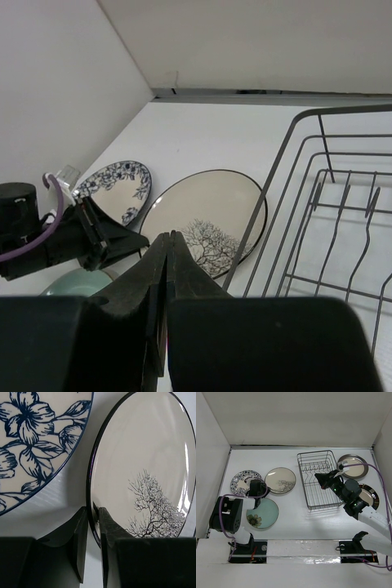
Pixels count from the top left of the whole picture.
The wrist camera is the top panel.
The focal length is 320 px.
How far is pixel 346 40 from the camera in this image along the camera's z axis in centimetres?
52.3

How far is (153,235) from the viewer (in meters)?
0.53

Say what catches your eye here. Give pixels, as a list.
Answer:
- wire rack (360, 229)

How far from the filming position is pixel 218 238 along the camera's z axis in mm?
475

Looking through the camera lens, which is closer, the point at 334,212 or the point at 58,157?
the point at 334,212

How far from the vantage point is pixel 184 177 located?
0.58 metres

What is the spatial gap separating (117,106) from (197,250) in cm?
52.8

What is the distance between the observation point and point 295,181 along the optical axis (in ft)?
1.62

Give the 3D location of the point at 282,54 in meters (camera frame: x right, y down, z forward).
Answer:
(0.159, -0.263, 0.604)

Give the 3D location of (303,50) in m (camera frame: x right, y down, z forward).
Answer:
(0.189, -0.257, 0.575)

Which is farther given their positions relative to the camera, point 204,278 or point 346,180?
point 346,180

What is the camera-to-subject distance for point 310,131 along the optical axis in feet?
1.82

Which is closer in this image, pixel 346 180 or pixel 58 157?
pixel 346 180

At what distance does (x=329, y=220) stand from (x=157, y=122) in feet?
1.64

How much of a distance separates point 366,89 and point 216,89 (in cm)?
32.7

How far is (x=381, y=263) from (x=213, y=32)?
1.706 feet

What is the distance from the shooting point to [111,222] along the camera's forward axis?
1.563ft

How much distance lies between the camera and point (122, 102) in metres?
0.85
